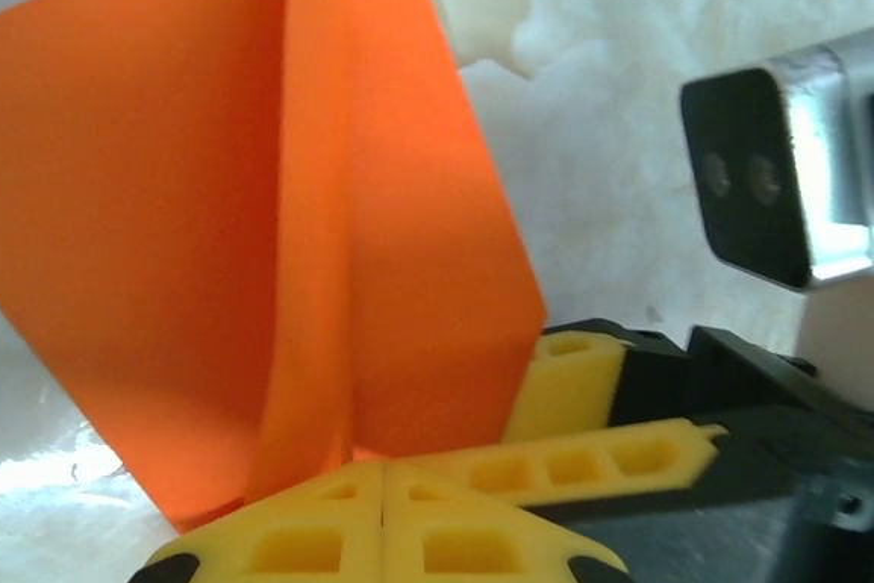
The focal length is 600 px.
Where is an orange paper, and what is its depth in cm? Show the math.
Location: (202, 162)
Edge pixels: (6, 315), (478, 134)
Size in the image = √((478 - 6)² + (315 - 134)²) = 506 px
Actual size ≈ 10.4 cm
Depth = focal length · actual size / size in the image = 600 · 10.4 / 506 = 12.3 cm
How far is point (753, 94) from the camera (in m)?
0.096
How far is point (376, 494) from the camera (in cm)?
7.8
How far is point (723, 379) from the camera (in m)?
0.116
